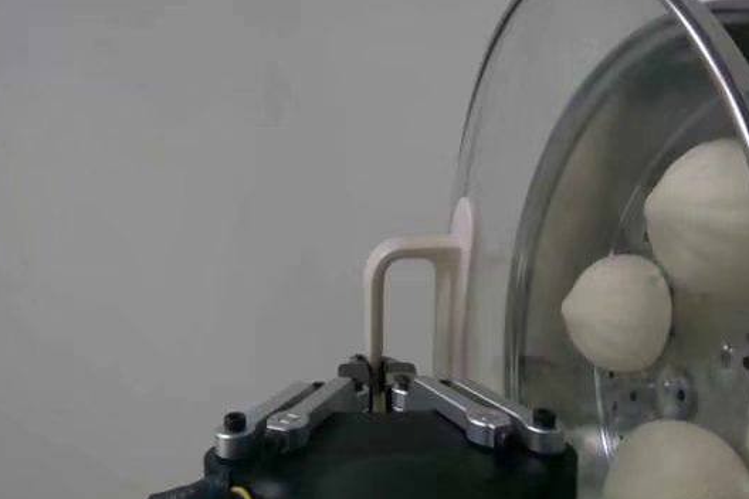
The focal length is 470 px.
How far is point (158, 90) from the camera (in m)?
0.553
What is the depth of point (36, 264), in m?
0.578
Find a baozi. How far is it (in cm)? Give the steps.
Location: (617, 312)
Endpoints: (616, 255), (616, 372)
Span in the image = 372 − 255 = 117 px
Physical span ≈ 7.5 cm
Distance from the camera = focal length × physical span / span in the image = 470 × 7.5 / 117 = 30.1 cm
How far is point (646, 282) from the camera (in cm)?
28.5
